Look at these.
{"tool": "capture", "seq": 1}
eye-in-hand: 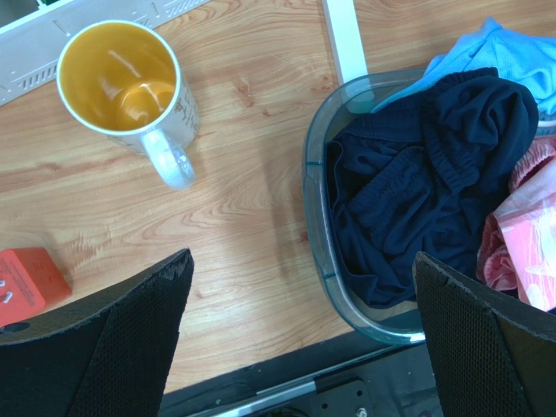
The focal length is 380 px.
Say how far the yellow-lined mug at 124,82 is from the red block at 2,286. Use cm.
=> ~21.0 centimeters
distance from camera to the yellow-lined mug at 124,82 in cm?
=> ~36.7 centimeters
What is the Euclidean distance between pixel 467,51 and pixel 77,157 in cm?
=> ~39.3 centimeters
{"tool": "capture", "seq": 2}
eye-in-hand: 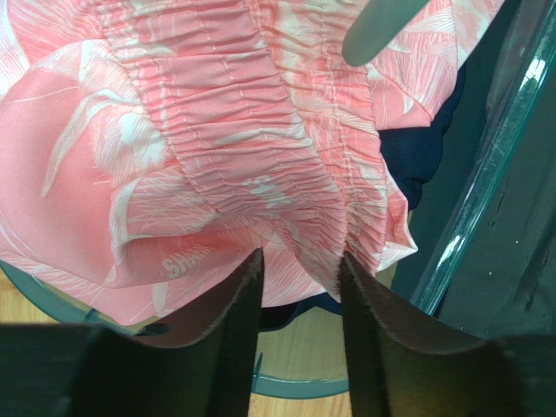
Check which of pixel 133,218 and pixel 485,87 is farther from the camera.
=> pixel 485,87
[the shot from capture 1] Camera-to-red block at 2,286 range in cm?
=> ~33.6 centimeters
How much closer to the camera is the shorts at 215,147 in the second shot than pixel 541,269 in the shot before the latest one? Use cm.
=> 19.3 centimeters
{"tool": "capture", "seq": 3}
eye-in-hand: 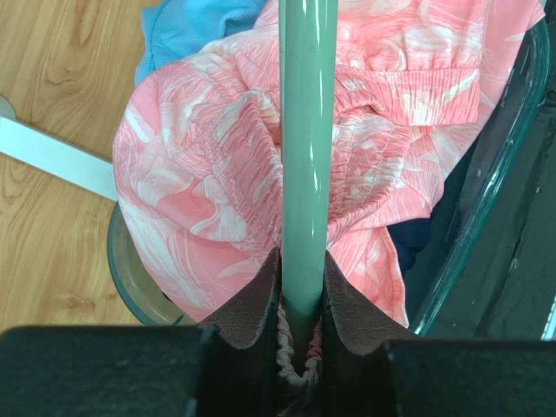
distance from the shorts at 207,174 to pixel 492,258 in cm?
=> ~30.4 centimeters
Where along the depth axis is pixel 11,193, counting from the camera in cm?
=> ~36.1 centimeters
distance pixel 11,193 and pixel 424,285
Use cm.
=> ~37.5 centimeters
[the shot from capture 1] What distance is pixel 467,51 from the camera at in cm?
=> ~32.3 centimeters
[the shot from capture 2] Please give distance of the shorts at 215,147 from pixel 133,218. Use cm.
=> ~3.7 centimeters
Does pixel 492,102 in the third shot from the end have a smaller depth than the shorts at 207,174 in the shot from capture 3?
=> no
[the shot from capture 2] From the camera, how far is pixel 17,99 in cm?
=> ~10.6 centimeters
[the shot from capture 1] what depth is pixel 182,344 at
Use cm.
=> ~40.2 centimeters
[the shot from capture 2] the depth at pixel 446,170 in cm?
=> ~20.3 centimeters
